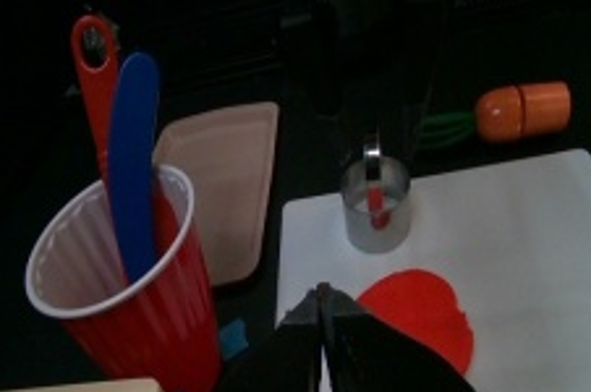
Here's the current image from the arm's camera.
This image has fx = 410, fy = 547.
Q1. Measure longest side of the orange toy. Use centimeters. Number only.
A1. 7.9

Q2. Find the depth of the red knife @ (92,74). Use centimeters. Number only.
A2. 25.6

